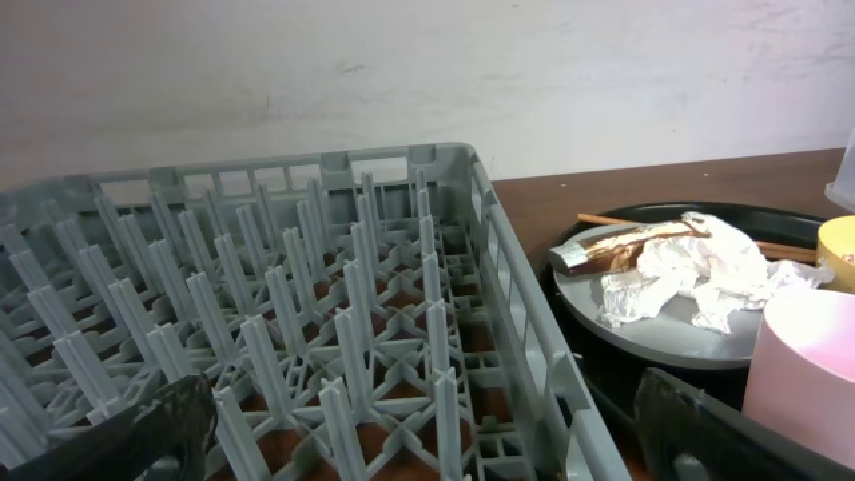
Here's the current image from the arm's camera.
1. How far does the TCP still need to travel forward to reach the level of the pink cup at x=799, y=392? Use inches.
around 3.2 inches
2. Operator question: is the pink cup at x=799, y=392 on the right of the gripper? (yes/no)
yes
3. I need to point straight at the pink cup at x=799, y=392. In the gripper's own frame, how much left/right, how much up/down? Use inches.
7.0 inches right, 3.3 inches down
